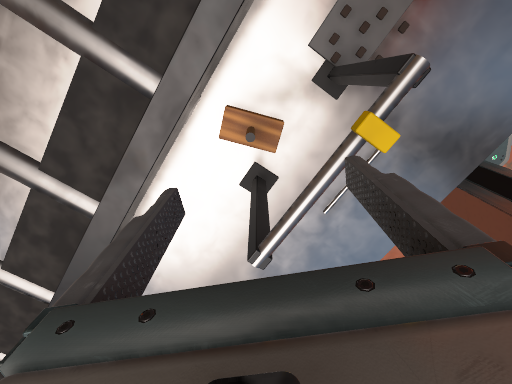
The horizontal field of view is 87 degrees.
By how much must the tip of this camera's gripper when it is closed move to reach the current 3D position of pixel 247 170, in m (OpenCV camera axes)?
(-0.022, -0.040, 0.339)

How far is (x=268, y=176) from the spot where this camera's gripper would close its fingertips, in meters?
0.34

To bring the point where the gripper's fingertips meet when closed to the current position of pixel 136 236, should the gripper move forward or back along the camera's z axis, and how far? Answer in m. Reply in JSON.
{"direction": "back", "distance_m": 0.065}

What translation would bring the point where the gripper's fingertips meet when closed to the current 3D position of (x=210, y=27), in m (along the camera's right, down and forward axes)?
(-0.068, -0.225, 0.165)

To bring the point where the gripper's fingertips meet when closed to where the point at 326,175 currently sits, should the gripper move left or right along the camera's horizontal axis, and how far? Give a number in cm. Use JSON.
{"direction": "right", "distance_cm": 6.6}

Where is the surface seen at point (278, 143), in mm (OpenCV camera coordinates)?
(44, -95, 525)

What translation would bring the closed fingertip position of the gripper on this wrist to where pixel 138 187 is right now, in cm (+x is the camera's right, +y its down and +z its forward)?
(-20.8, -0.4, 25.7)

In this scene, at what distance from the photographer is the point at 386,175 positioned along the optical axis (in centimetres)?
15.4

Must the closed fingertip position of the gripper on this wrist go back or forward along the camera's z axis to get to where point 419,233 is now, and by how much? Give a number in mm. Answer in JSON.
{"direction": "back", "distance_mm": 102}

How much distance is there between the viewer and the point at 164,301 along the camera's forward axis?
7.7 cm

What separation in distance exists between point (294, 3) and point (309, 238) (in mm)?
451

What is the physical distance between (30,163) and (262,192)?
1.527 ft

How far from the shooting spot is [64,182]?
543 mm

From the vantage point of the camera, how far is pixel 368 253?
0.62m

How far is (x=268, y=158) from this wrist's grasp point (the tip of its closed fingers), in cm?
33.6

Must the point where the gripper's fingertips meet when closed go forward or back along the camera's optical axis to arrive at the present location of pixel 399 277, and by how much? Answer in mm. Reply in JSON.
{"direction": "back", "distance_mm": 140}

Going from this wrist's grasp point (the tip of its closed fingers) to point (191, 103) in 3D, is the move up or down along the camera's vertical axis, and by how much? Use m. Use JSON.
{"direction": "up", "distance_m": 0.142}

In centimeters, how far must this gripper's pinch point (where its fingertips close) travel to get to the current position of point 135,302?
14.0

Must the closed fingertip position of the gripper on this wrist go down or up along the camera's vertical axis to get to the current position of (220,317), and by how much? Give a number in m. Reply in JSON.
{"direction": "down", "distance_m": 0.036}

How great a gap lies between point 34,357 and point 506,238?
1042mm
